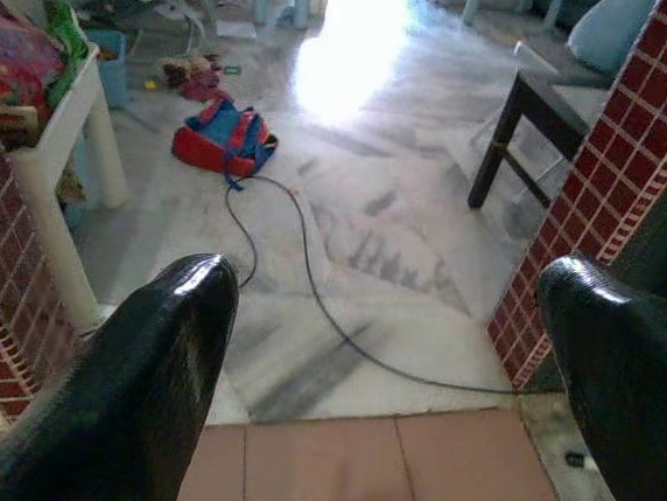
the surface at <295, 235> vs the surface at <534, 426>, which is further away the surface at <295, 235>
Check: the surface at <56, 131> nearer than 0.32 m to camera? no
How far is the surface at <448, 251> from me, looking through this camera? 1.24 m
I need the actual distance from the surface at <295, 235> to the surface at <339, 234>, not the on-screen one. 0.12 m
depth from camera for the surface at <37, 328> 0.72 m
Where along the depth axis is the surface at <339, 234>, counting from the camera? 1.25 m
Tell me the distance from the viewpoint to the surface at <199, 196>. 1.30 m
